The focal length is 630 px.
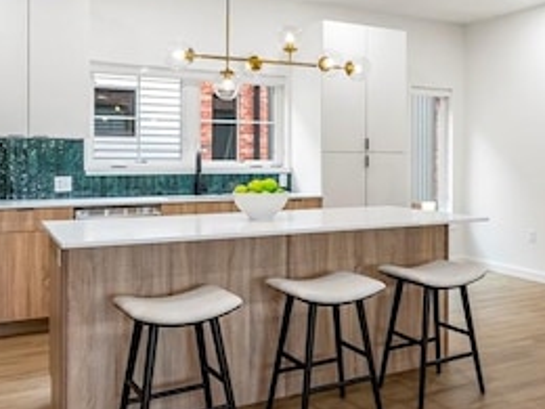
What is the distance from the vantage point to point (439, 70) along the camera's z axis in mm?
6799

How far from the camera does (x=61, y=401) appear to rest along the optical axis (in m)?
2.93

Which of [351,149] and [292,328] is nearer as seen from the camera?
[292,328]

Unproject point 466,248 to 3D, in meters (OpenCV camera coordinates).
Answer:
(2.22, 0.49, 6.99)

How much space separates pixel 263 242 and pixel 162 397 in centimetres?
86

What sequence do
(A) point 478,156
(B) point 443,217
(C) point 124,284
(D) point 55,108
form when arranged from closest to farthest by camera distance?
1. (C) point 124,284
2. (B) point 443,217
3. (D) point 55,108
4. (A) point 478,156

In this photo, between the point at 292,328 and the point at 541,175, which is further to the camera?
the point at 541,175

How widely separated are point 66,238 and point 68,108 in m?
2.39

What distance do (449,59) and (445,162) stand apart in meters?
1.17

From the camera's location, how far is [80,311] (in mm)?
2909

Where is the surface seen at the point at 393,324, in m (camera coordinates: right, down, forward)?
(0.66, 0.63, 3.36)

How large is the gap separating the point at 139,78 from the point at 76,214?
4.73 ft

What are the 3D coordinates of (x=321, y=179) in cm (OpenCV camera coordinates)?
(46, -24, 562)

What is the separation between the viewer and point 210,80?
226 inches

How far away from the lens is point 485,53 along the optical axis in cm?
666

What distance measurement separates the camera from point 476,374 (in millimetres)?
3470

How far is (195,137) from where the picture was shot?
5.76m

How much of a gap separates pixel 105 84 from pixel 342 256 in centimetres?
295

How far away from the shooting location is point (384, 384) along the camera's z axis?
3535mm

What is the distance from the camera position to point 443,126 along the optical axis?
7017 mm

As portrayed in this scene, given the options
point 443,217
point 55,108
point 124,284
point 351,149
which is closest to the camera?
point 124,284

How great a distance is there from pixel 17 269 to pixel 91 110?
143 cm

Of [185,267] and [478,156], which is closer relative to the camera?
[185,267]
